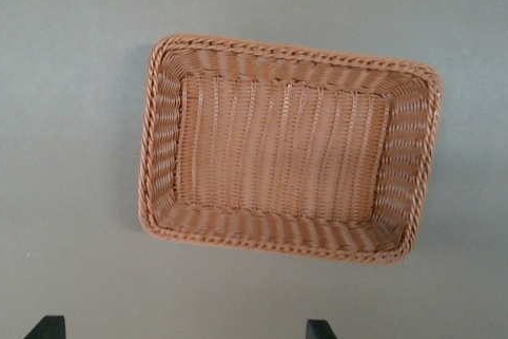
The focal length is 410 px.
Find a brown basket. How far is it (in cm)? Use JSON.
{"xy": [282, 148], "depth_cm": 54.8}
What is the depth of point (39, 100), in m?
0.545
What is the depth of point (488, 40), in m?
0.522
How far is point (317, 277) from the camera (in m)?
0.583
